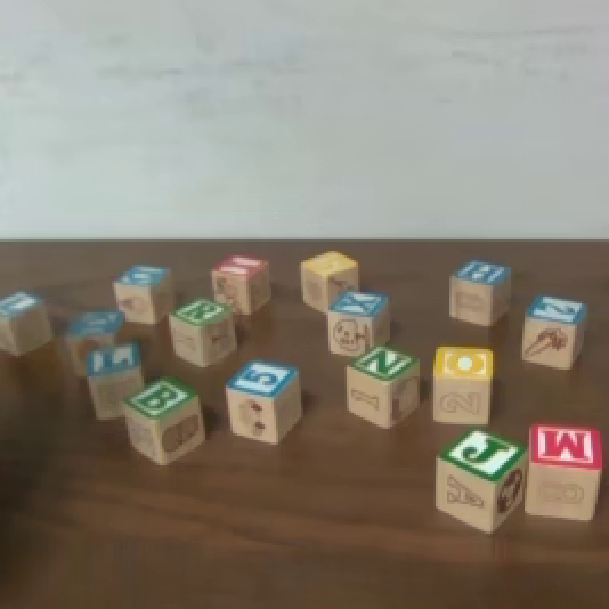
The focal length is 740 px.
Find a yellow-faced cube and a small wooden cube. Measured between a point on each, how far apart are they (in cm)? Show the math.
Yellow-faced cube: pixel (466, 363), depth ≈ 39.1 cm
Small wooden cube: pixel (480, 466), depth ≈ 32.2 cm
Difference in the image plane ≈ 4.6 cm
Depth difference = 39.1 - 32.2 = 6.9 cm
Straight-line distance = √(difference in the image plane² + depth difference²) = √(4.6² + 6.9²) = 8.3 cm
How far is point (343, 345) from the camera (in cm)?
46.3
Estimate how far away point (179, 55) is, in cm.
57.5
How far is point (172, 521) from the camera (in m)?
0.352
